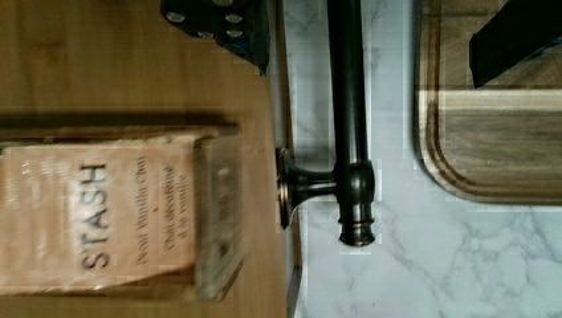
At what distance from the camera does pixel 53,252 appear? Answer: 0.182 m
Which is farther from the spot the photo was taken from, pixel 188,130 or pixel 272,78? Answer: Pixel 272,78
In this picture, how far from the camera is pixel 471,160? Answer: 0.327 m
Verify: pixel 541,94 has smaller depth from the camera than pixel 85,15. Answer yes or no. Answer: No
Tell me the distance from the viewpoint to pixel 223,202. Answer: 0.189 m
